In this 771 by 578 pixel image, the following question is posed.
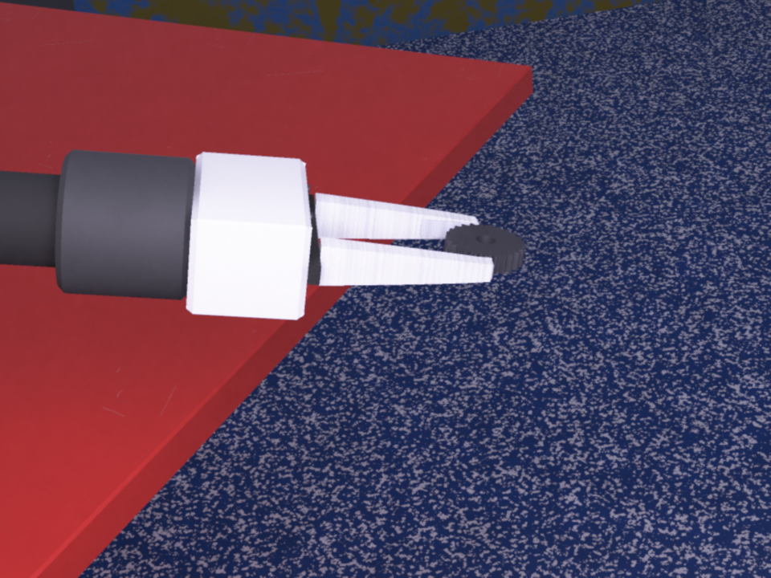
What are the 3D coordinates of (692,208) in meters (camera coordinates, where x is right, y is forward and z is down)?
(0.554, 2.597, -0.146)

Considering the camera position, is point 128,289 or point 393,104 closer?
point 128,289

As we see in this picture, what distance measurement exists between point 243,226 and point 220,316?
14.78 inches

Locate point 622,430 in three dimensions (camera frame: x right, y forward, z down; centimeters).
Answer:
(34.0, 206.9, 20.4)

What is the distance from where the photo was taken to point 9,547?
835 mm

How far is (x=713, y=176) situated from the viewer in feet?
8.835

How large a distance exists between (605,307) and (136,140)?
3.990 ft

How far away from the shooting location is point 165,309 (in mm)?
1043

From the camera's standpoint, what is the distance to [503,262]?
0.706 meters

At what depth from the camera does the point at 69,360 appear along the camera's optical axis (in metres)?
0.996

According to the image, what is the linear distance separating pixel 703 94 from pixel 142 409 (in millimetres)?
2268

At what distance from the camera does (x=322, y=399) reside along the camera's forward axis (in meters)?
2.194

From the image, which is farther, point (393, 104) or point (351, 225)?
point (393, 104)

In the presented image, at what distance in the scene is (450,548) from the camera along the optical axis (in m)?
1.888

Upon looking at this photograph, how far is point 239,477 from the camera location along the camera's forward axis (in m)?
2.050

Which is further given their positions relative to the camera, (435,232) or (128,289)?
(435,232)

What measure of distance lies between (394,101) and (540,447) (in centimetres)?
86.2
